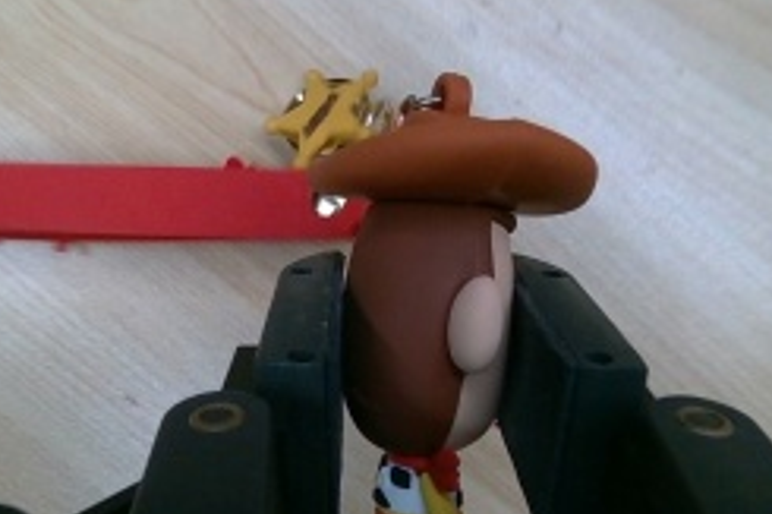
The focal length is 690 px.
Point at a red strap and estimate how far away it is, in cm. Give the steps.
Position in the image: (14, 200)
Edges: (153, 169), (154, 238)
Size in the image = sqrt((154 - 153)**2 + (238 - 169)**2) = 69 px
Physical size ~ 1.6 cm
Depth = focal length * physical size / size in the image = 690 * 1.6 / 69 = 16.0 cm
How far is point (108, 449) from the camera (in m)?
0.170
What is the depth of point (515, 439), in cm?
9.4
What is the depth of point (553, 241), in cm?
17.4
